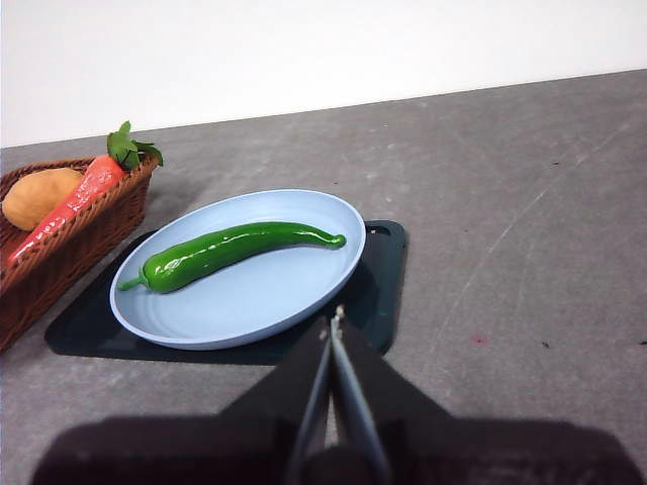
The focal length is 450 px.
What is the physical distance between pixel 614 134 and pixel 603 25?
24.6 cm

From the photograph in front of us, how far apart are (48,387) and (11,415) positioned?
0.03 meters

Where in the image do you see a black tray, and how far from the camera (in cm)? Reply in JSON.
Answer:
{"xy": [389, 273], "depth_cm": 34.4}

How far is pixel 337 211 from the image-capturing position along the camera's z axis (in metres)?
0.39

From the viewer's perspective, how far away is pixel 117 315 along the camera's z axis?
1.029ft

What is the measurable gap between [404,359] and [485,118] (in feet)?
1.37

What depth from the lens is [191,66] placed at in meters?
0.75

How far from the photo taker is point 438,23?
662mm

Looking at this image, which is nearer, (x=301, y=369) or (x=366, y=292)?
(x=301, y=369)

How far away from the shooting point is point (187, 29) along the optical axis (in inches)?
28.35

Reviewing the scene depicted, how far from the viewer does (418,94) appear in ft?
2.36

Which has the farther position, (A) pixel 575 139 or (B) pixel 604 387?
(A) pixel 575 139

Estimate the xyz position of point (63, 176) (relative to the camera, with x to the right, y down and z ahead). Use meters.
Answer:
(-0.281, -0.068, 0.479)

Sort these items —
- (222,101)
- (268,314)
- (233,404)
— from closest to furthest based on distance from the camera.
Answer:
(233,404) < (268,314) < (222,101)

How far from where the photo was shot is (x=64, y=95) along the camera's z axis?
31.95 inches

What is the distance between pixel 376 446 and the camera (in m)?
0.07

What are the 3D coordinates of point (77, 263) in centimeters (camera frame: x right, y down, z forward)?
(-22.3, 1.9, 40.2)

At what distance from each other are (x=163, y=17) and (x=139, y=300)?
551mm

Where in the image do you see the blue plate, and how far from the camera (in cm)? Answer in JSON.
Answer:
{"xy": [243, 303], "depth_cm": 34.0}

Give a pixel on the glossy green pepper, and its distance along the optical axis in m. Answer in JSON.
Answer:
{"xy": [227, 252], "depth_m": 0.374}
